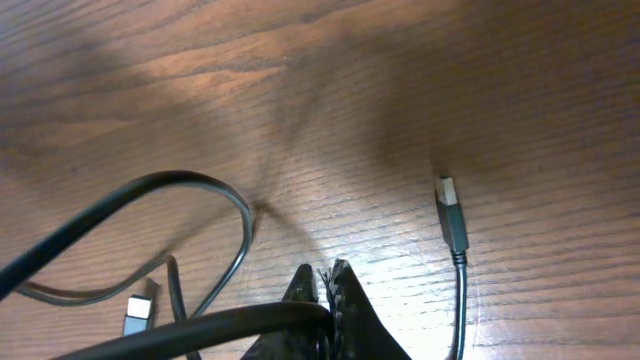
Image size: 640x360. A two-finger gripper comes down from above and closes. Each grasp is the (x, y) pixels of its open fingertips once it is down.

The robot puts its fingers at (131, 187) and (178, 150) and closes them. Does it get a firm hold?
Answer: No

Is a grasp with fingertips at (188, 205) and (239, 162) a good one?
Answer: Yes

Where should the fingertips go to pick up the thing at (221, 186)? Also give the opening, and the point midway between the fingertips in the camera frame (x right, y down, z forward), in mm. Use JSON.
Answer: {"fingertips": [[195, 200], [233, 171]], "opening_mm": 29, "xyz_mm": [-57, 4, 179]}

